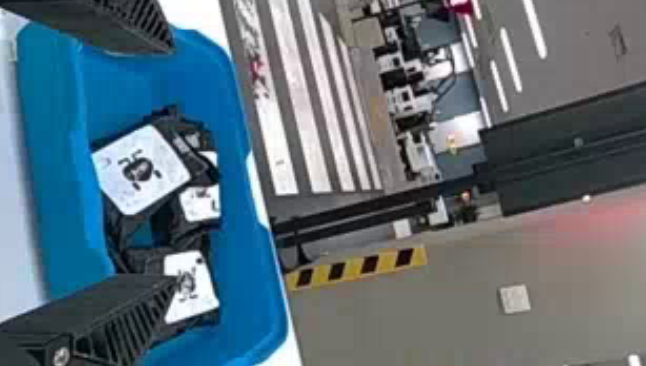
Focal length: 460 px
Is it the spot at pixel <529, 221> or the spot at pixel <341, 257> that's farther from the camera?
spot at pixel <341, 257>
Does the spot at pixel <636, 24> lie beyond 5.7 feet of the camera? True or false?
True.
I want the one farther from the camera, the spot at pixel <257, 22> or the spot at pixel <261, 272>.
spot at pixel <257, 22>
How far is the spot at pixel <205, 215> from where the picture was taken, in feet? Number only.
1.5
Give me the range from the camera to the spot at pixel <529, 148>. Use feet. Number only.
5.3
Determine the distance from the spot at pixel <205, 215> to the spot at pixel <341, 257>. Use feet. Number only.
7.3
